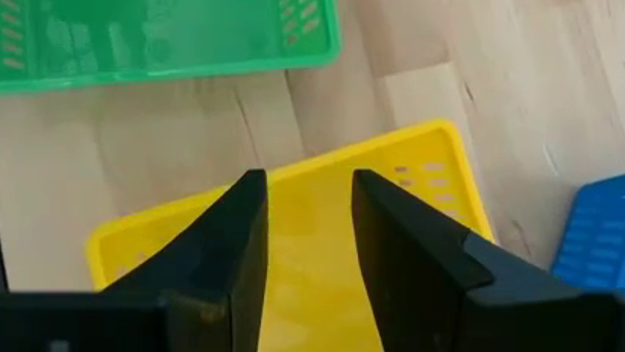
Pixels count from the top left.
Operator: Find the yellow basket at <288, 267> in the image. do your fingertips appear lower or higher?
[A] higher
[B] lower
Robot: [A]
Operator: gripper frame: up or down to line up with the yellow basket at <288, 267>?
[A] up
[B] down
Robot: [B]
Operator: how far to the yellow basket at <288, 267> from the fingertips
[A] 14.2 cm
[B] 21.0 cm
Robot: [A]
